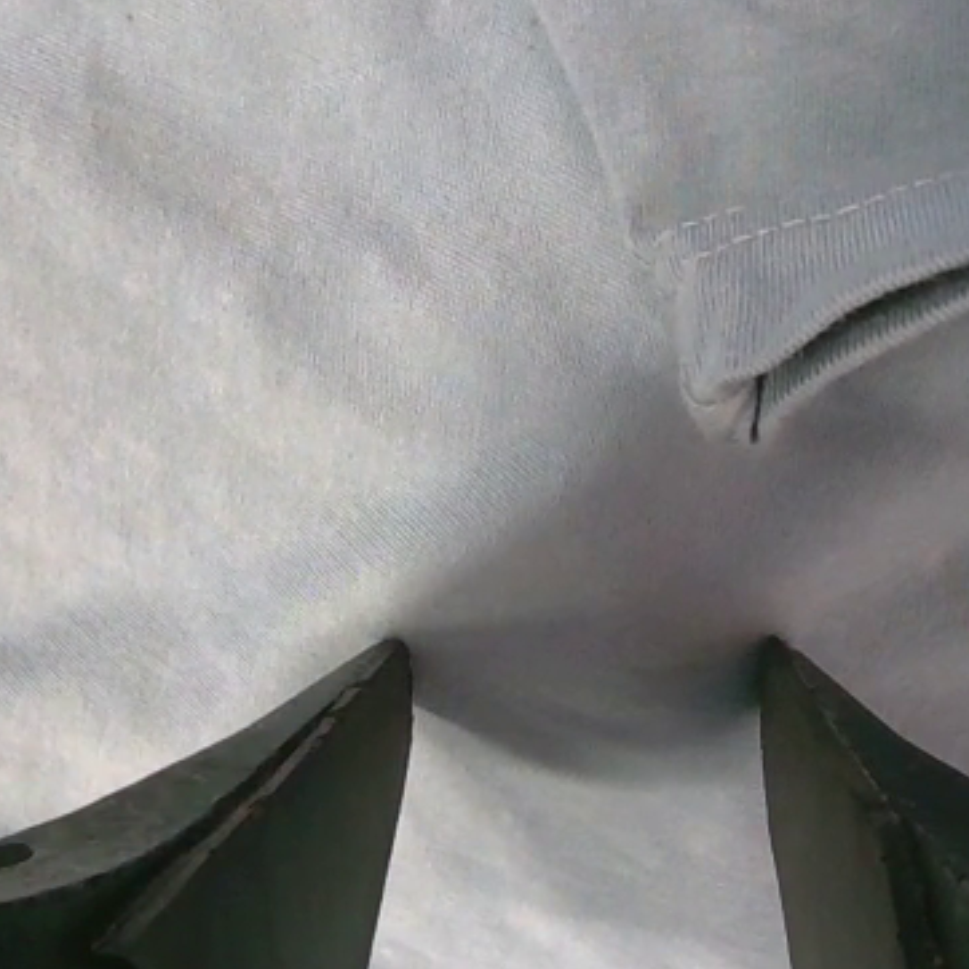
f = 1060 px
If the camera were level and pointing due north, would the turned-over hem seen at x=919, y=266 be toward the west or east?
East
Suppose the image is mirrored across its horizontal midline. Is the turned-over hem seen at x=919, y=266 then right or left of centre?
Right
